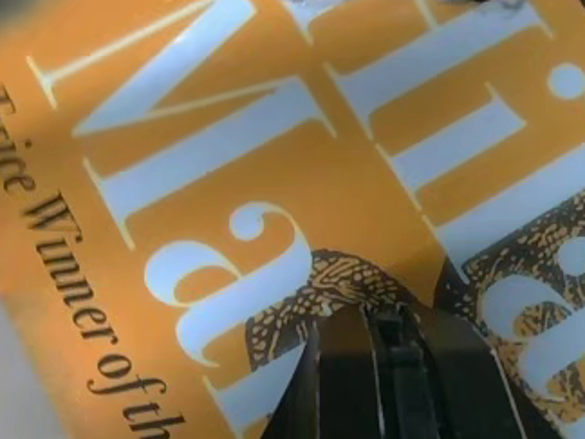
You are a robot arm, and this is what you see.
Say how far the white letters at pixel (284,112) is from the surface at (387,138). Tell me briefly.
Looks like 1.7cm.
Depth of the surface at (553,391) from the viewer? Tell me briefly.
Maybe 9.9cm.
Looking at this photo, is the white letters at pixel (284,112) or the surface at (315,354) farther from where the picture was taken? Answer in a sentence.
The white letters at pixel (284,112) are further.
So how far away from us is the surface at (387,138) in this picture? Tell me briefly.
Estimated at 11.6cm.
Quick one: depth of the surface at (92,58)? Tell me briefly.
Roughly 12.2cm from the viewpoint.
